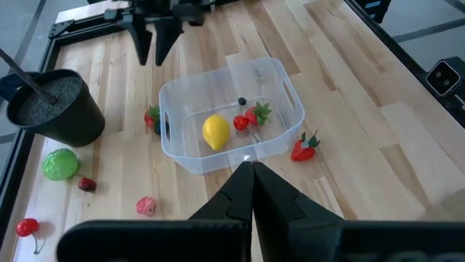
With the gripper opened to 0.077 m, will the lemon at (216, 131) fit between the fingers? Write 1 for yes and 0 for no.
1
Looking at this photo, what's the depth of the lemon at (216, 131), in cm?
35.8 cm
